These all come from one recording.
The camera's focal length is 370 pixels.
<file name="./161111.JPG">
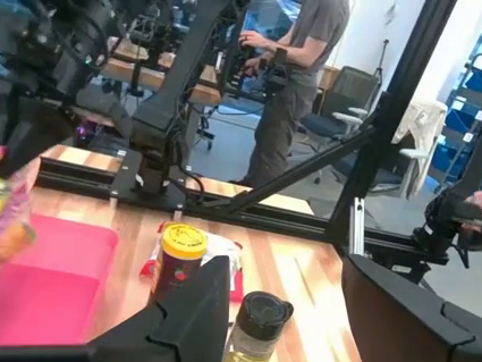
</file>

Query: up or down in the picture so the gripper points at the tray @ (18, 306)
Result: Down.
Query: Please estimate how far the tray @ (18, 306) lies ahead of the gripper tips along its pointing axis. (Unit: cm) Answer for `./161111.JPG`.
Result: 22.4 centimetres.
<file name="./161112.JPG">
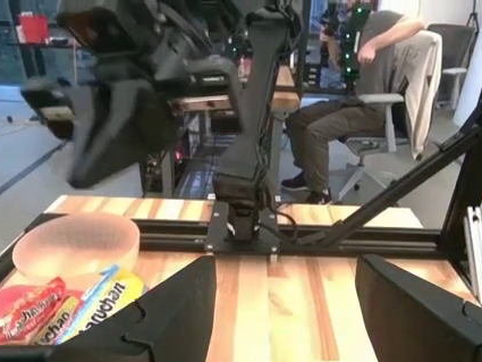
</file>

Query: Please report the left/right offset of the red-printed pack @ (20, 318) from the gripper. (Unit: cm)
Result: Left by 23.3 centimetres.
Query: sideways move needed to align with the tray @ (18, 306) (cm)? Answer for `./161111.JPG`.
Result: Left by 26.1 centimetres.
